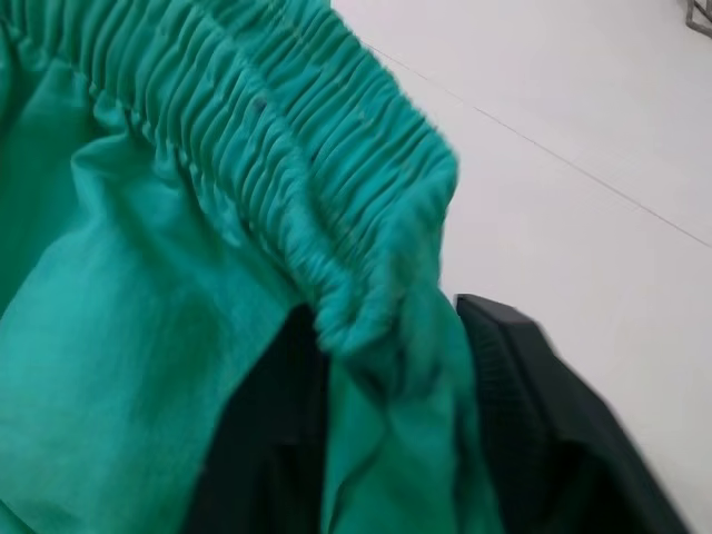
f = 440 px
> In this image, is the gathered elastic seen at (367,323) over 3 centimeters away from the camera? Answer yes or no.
yes
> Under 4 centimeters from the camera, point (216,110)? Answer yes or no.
no
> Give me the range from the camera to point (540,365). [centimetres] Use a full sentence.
The camera sees point (540,365) at a depth of 6.8 centimeters.
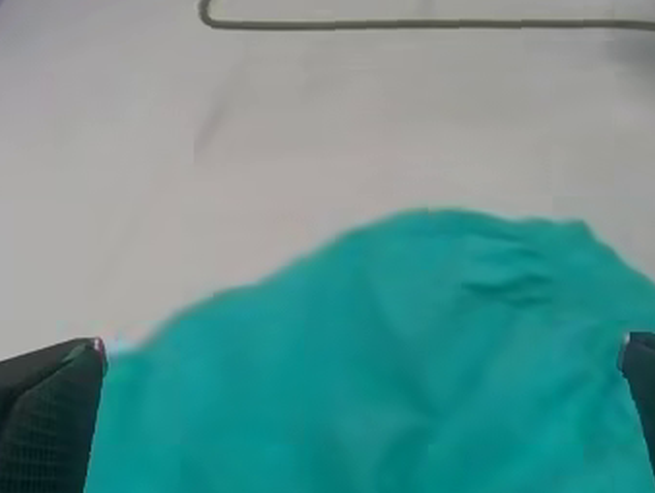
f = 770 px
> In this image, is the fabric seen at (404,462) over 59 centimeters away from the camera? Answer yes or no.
no
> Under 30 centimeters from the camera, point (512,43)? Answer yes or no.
no
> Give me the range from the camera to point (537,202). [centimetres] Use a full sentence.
The camera sees point (537,202) at a depth of 35.3 centimeters.
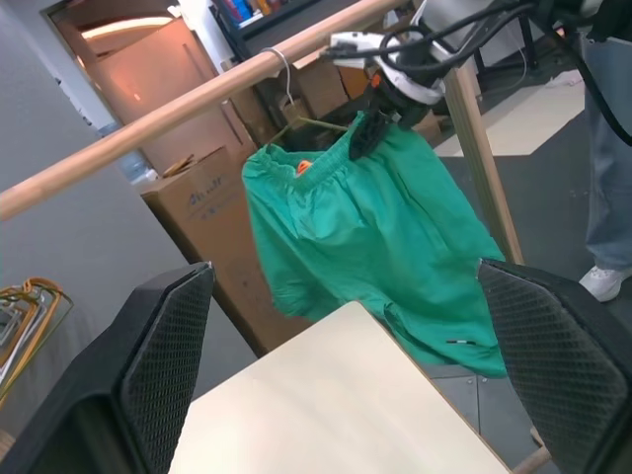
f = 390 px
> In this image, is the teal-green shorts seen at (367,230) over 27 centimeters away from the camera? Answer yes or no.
yes
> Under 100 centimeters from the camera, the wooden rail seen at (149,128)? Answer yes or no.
yes
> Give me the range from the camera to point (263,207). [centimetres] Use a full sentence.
The camera sees point (263,207) at a depth of 55.2 centimeters.
